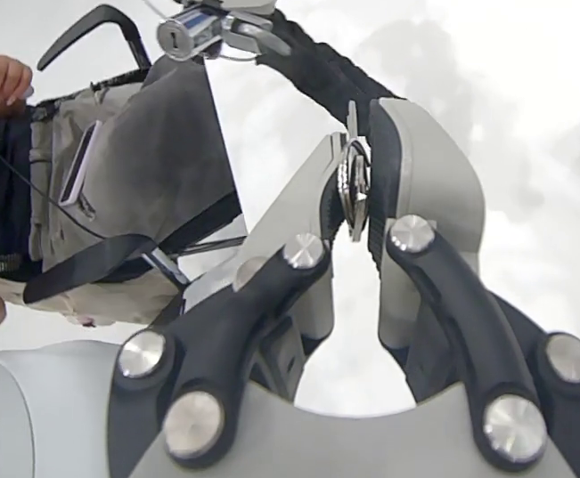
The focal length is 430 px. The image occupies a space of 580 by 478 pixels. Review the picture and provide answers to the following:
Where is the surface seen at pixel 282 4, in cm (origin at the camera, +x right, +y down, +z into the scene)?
(-2.1, -31.9, 54.9)

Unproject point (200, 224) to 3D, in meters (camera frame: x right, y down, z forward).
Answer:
(-0.168, -0.029, 0.843)

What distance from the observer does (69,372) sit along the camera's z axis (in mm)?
494

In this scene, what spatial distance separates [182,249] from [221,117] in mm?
362

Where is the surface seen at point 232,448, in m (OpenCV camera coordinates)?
(-0.008, 0.028, 0.068)

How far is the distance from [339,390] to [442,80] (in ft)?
1.051

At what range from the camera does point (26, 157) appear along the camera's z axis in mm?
831

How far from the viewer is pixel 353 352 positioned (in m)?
0.441

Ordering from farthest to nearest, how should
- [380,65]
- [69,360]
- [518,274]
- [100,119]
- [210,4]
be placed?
[100,119], [69,360], [380,65], [518,274], [210,4]

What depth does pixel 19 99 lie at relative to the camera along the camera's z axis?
2.840ft

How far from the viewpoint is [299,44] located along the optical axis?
0.201 metres

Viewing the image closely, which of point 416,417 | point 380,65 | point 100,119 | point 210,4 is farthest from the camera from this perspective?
point 100,119

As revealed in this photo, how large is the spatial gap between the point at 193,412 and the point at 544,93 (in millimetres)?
381

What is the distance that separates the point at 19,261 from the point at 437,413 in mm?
997

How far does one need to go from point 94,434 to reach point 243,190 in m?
0.279

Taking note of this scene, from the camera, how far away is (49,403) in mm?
458

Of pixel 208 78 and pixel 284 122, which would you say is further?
pixel 208 78

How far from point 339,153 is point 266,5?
0.117 meters

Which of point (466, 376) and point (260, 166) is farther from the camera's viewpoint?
point (260, 166)

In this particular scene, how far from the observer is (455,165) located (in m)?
0.092

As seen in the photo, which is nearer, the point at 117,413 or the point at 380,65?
the point at 117,413

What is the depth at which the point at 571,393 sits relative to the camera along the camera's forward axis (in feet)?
0.212

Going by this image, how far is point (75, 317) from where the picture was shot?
41.35 inches
